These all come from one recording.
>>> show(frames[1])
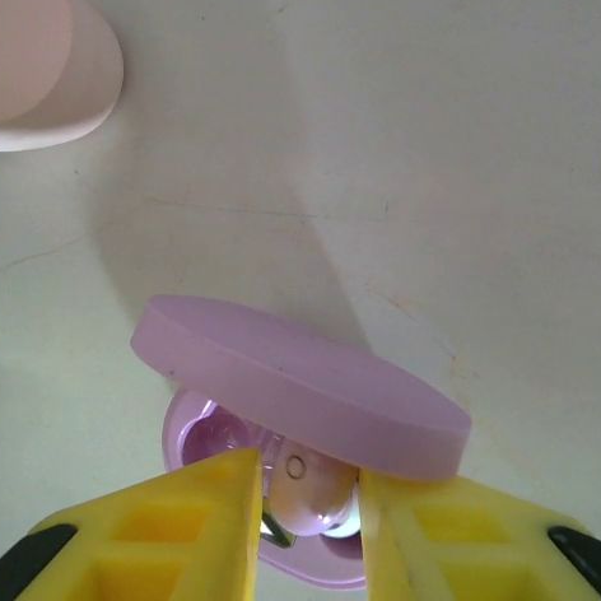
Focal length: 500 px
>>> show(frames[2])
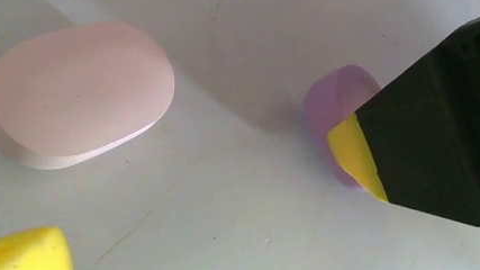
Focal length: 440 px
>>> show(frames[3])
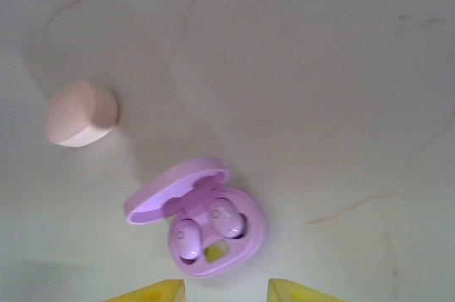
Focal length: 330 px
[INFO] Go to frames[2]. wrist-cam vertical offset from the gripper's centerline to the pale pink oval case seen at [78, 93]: 0.4 inches up
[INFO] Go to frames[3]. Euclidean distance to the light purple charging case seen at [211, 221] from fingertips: 3.1 inches
